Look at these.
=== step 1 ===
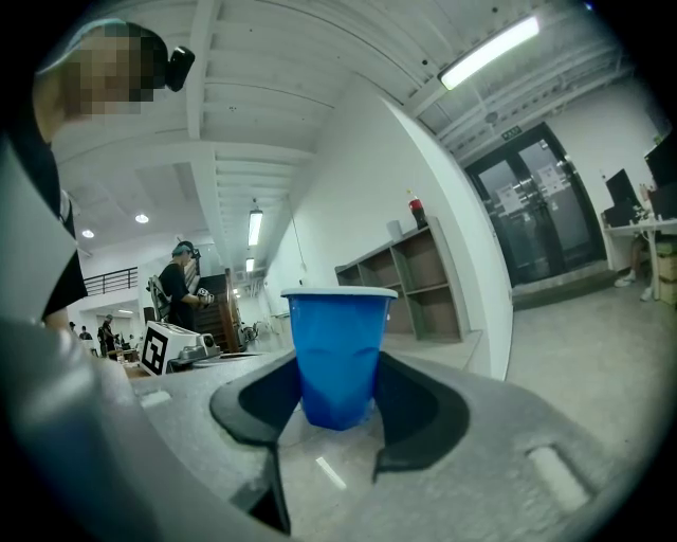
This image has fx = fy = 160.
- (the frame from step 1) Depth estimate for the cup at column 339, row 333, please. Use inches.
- 3 inches
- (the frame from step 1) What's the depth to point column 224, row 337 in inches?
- 88 inches
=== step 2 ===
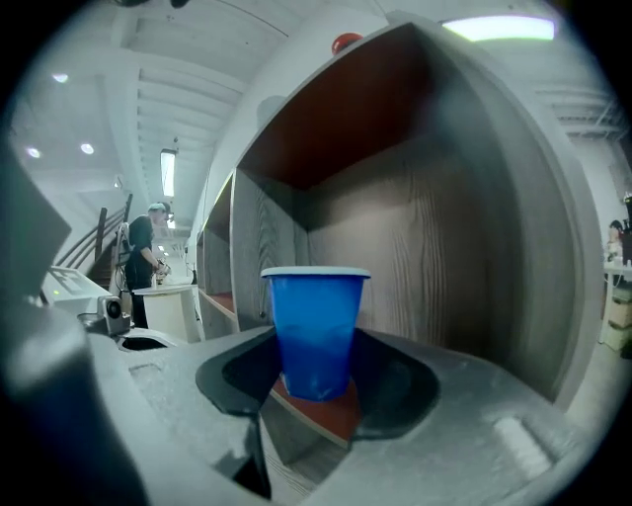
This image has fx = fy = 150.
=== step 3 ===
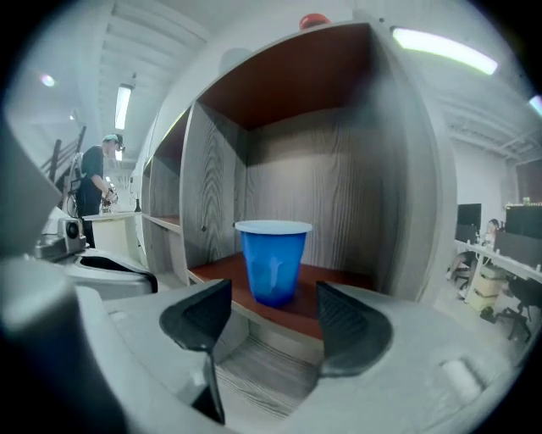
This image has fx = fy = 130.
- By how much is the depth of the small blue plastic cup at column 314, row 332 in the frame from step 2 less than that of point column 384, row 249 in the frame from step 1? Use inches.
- 33 inches
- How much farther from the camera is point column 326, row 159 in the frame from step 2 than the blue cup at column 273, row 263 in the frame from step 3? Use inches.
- 4 inches
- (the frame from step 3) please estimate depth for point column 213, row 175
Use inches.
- 8 inches
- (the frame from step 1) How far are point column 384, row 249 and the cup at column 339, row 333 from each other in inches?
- 35 inches
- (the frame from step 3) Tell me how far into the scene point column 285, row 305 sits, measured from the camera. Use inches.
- 4 inches
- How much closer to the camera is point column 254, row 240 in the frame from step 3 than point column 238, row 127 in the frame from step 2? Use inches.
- 25 inches
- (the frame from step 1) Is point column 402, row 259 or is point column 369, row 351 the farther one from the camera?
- point column 402, row 259
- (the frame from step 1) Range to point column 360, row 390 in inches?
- 3 inches
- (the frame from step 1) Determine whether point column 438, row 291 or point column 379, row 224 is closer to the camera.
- point column 438, row 291
